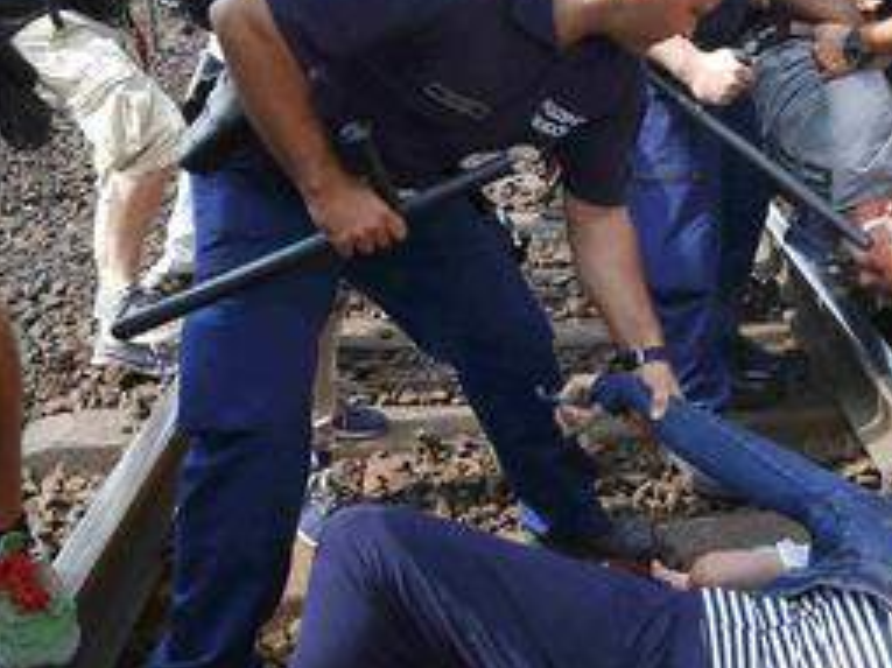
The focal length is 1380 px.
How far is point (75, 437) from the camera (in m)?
3.72
